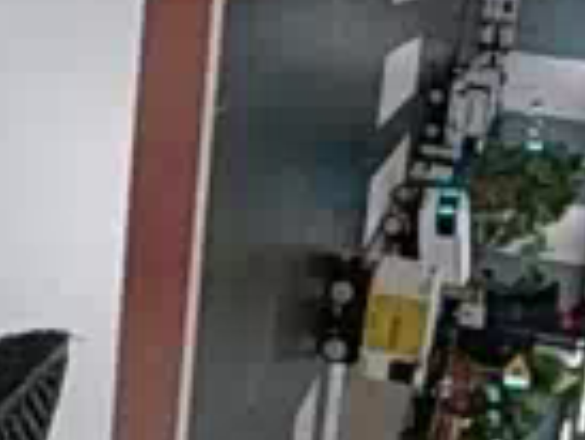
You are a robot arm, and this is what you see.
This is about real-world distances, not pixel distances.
The distance of the spot at pixel (113,271) from the spot at pixel (348,373) is about 6.39 m.
The distance of the spot at pixel (301,348) from the spot at pixel (236,164) is about 1.96 m.
The distance of the spot at pixel (322,390) from the spot at pixel (352,83) is about 2.02 m.
The spot at pixel (348,373) is farther from the camera than the spot at pixel (301,348) by 1.40 m.
Looking through the camera, the spot at pixel (113,271) is about 0.63 m away.
The spot at pixel (352,83) is at a depth of 5.72 m.
